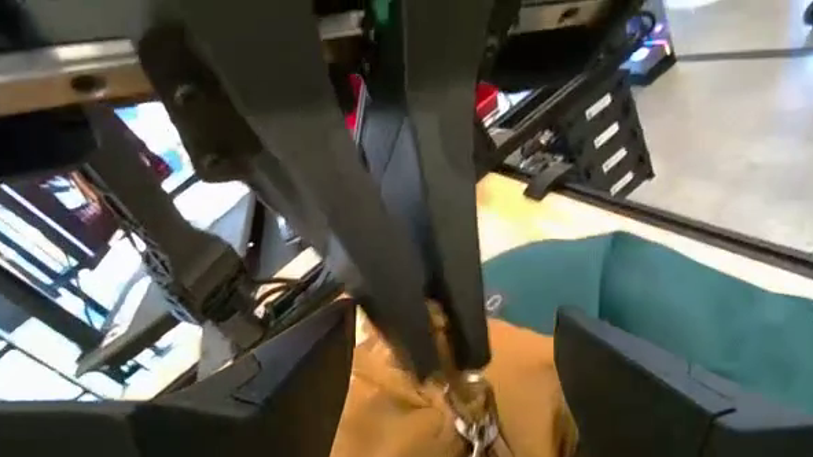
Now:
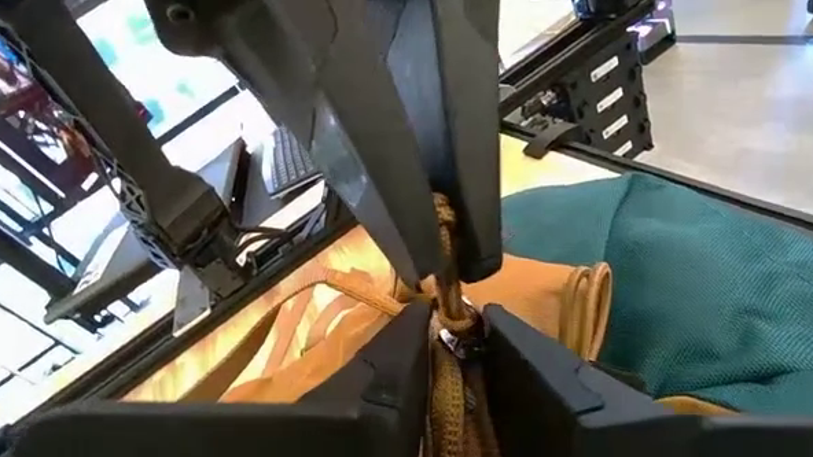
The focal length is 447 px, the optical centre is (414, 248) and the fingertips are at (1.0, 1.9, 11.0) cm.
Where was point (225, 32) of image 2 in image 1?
[249, 166]
